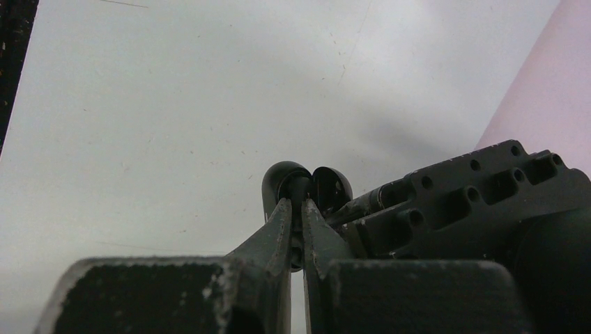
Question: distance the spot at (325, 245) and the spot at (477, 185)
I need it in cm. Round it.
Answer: 5 centimetres.

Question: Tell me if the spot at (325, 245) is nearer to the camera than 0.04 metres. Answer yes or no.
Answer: No.

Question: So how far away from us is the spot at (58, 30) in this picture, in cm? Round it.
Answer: 26 centimetres.

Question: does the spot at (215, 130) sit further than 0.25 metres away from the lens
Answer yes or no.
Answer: Yes.

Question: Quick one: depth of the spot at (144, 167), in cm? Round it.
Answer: 33 centimetres.

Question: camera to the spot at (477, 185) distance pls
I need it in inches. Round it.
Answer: 3 inches.

